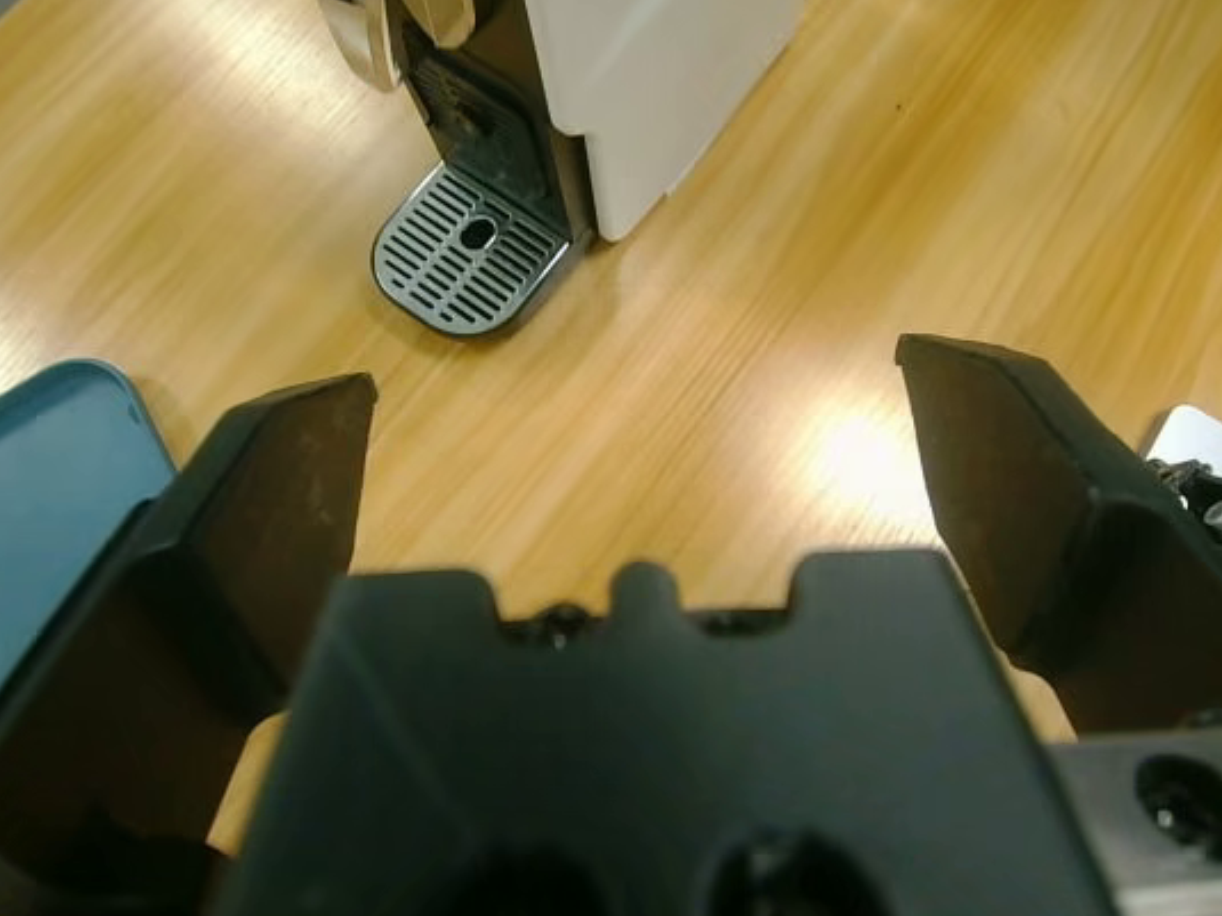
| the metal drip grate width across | 8cm |
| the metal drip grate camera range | 34cm |
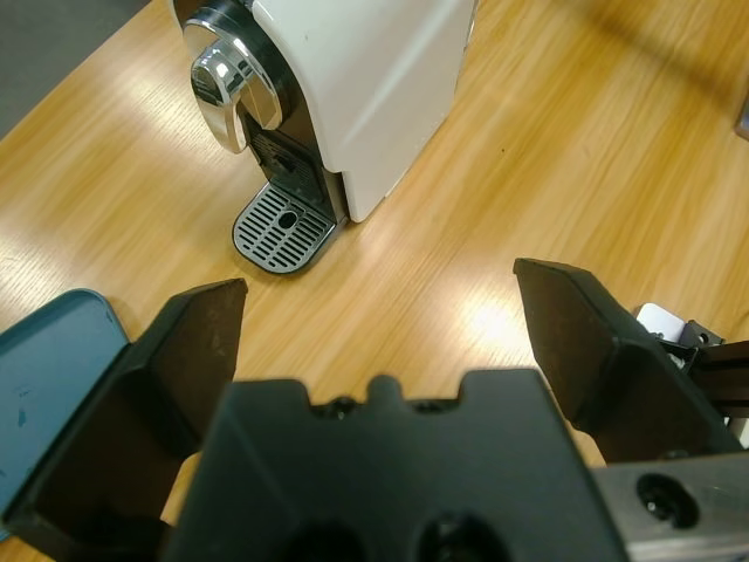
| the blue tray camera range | 32cm |
